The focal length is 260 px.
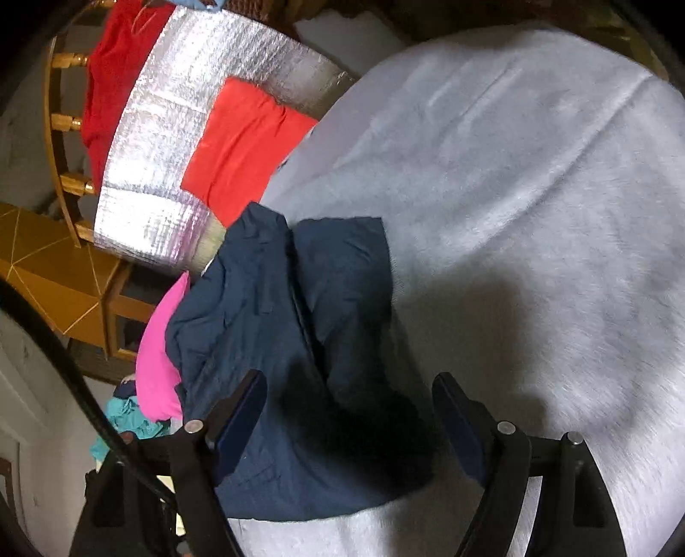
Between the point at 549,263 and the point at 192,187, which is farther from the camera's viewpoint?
the point at 192,187

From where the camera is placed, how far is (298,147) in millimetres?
472

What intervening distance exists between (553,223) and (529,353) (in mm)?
64

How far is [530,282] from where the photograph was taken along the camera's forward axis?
0.10m

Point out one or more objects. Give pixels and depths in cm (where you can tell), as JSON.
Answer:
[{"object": "pale grey sheet", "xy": [534, 193], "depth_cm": 10.5}, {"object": "dark navy garment", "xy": [292, 308]}]

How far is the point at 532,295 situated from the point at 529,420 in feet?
0.18

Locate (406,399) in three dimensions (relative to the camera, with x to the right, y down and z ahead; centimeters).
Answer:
(3.2, 5.3, 13.3)

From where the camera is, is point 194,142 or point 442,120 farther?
point 194,142

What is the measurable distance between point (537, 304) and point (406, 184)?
133mm

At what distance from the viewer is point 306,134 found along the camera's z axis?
0.47 m

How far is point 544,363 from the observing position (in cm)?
8.6

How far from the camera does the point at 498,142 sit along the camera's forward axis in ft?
0.41

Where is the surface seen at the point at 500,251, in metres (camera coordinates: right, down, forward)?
(0.079, -0.026, 0.117)

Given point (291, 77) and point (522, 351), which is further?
point (291, 77)

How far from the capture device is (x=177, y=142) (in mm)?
593

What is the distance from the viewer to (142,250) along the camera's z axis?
2.679 ft

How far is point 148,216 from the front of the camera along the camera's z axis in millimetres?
734

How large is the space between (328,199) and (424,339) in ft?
0.65
